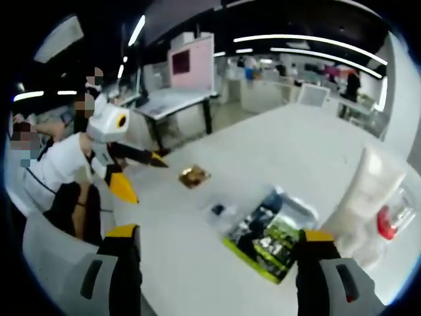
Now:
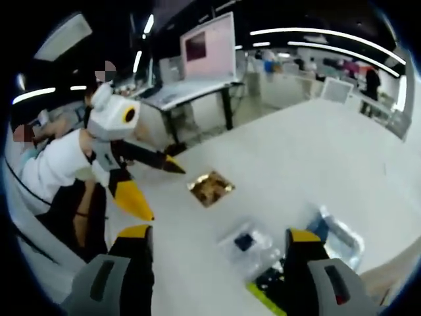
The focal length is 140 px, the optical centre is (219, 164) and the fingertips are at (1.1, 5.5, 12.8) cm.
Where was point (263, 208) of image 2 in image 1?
[232, 188]
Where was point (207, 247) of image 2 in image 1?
[189, 216]
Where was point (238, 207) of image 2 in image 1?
[214, 188]
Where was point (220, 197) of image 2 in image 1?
[200, 182]
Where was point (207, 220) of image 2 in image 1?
[190, 198]
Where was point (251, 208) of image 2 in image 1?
[224, 188]
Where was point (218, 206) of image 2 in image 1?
[198, 188]
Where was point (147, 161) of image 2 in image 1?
[136, 158]
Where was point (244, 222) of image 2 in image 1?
[218, 197]
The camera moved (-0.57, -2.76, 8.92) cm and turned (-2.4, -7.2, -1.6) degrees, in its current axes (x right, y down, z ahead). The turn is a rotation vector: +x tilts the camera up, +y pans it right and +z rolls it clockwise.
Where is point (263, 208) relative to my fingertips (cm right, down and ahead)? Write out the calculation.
Match in image 1: (232, 188)
Lens distortion: too large to triangulate
Estimated depth ≈ 19.5 cm
Right of the camera ≈ 6.6 cm
Down from the camera ≈ 6.6 cm
From the fingertips = (right, down, depth) - fingertips = (6.6, 6.6, 19.5) - (1.1, 5.5, 12.8) = (5.5, 1.1, 6.7) cm
Would the fingertips close on that exact spot? no
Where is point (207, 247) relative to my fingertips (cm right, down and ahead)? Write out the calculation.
Match in image 1: (189, 216)
Lens distortion: too large to triangulate
Estimated depth ≈ 16.1 cm
Right of the camera ≈ -1.5 cm
Down from the camera ≈ 10.9 cm
From the fingertips = (right, down, depth) - fingertips = (-1.5, 10.9, 16.1) - (1.1, 5.5, 12.8) = (-2.6, 5.4, 3.3) cm
Would the fingertips close on that exact spot? no
